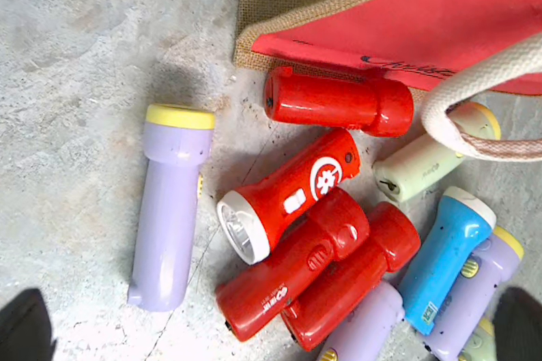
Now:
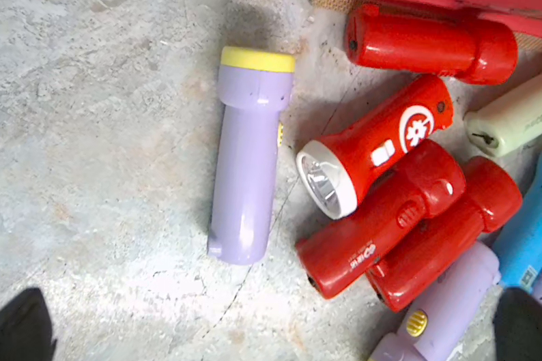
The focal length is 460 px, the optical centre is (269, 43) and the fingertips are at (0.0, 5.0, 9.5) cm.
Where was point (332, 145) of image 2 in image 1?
[249, 194]
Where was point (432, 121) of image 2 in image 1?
[340, 171]
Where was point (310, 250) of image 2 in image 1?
[228, 295]
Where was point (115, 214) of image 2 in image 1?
[37, 266]
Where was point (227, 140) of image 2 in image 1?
[149, 192]
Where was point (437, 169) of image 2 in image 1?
[342, 215]
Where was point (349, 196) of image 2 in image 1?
[262, 242]
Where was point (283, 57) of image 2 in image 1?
[204, 114]
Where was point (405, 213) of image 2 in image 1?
[315, 257]
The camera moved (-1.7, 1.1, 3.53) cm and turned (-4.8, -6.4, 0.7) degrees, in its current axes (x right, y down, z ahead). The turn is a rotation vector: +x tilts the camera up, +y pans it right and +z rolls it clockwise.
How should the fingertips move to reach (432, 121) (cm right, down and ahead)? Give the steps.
In image 1: (340, 171)
Lens distortion: small
Corrected for the turn = (340, 171) rotated by (4.8, 6.4, -0.7) degrees = (393, 132)
Disparity in x = 393 - 432 = -39 px
Pixels from centre = 393 - 269 = 124 px
Depth = (focal length × move right - pixels from centre × move ahead) / disparity = (460 × (-1.7) - 124 × 3.53) / (-39) = (-782 - 437.72) / (-39) = -1219.72 / (-39) = 31.3 cm
Right of the camera ≈ 11.1 cm
Down from the camera ≈ 5.0 cm
Offset = (right, down, depth) - fingertips = (11.1, 5.0, 31.3) - (0.0, 5.0, 9.5) = (11.1, 0.0, 21.8) cm
Is that point where the fingertips would close? no
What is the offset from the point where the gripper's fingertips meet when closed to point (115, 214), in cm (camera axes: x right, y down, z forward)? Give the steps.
In image 1: (37, 266)
Lens distortion: small
Corrected for the turn = (37, 266) rotated by (4.8, 6.4, -0.7) degrees = (107, 213)
Disparity in x = 107 - 115 = -8 px, too small to triangulate
Depth ≈ 27.6 cm
Right of the camera ≈ -9.3 cm
Down from the camera ≈ 9.6 cm
Offset = (right, down, depth) - fingertips = (-9.3, 9.6, 27.6) - (0.0, 5.0, 9.5) = (-9.3, 4.6, 18.1) cm
Is that point where the fingertips would close? no
